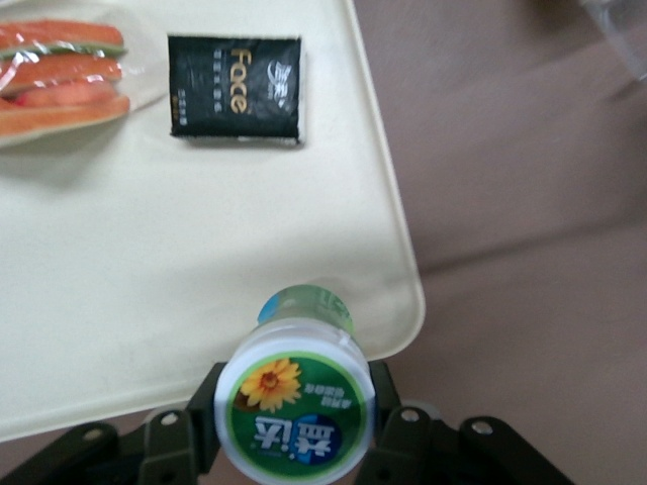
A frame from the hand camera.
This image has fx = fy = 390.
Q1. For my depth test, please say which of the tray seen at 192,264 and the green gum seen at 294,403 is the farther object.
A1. The tray is the farther one.

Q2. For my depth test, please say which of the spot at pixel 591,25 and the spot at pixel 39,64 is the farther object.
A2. The spot at pixel 591,25 is the farther one.

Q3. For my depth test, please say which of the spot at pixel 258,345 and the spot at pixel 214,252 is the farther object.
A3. The spot at pixel 214,252 is the farther one.

